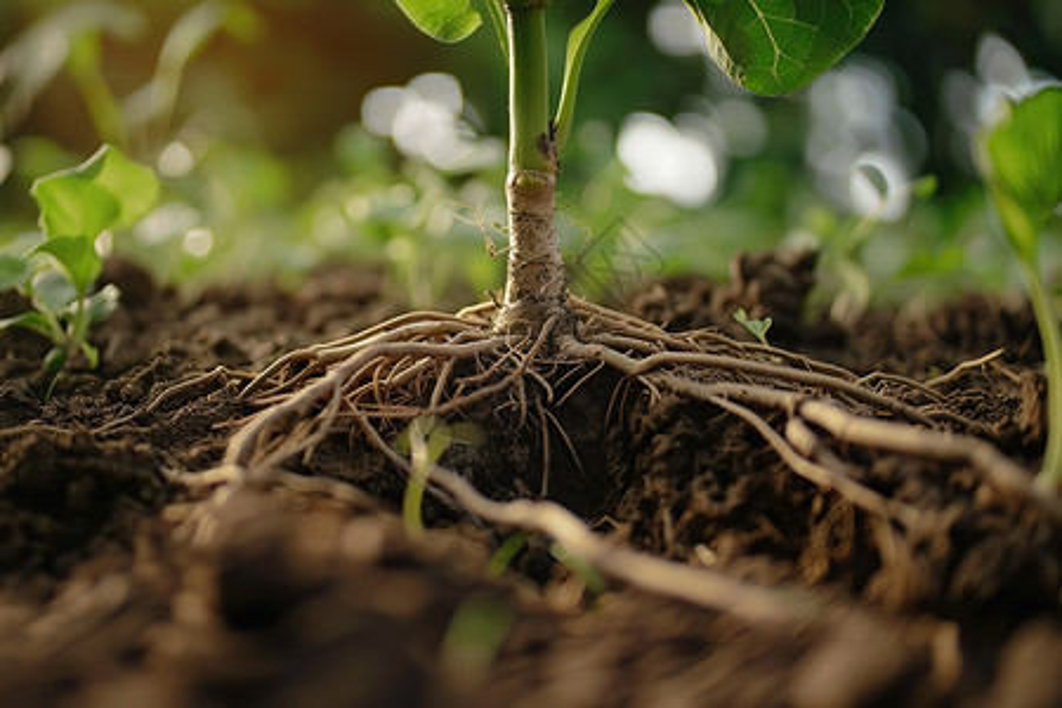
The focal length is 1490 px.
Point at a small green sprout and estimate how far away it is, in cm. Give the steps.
Position in the image: (425, 456)
Edges: (402, 518), (444, 423)
Span in pixels = sqrt((444 - 402)^2 + (518 - 423)^2) = 104 px
Physical span ≈ 2.8 cm
Depth = focal length * physical span / span in pixels = 1490 * 2.8 / 104 = 40.1 cm
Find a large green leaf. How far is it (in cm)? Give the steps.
Position in the image: (95, 194)
Edges: (41, 211), (156, 180)
Span in pixels = sqrt((156 - 41)^2 + (211 - 180)^2) = 119 px
Physical span ≈ 3.9 cm
Depth = focal length * physical span / span in pixels = 1490 * 3.9 / 119 = 48.8 cm
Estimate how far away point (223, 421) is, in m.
0.435
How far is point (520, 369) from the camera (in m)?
0.439
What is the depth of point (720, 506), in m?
0.389
